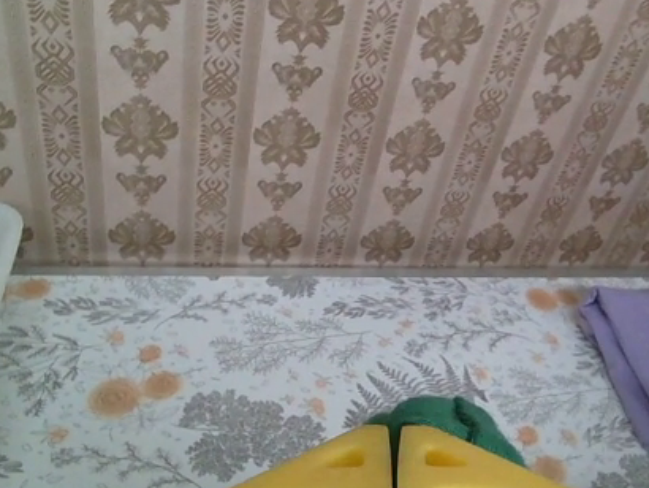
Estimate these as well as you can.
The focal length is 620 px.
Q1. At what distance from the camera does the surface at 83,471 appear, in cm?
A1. 50.7 centimetres

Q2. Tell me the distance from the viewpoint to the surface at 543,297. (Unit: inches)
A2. 30.0 inches

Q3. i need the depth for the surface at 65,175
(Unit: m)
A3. 0.627 metres

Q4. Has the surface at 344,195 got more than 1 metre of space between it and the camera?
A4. no

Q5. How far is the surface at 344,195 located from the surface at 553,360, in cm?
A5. 30.1 centimetres

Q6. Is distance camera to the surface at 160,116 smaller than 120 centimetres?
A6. yes

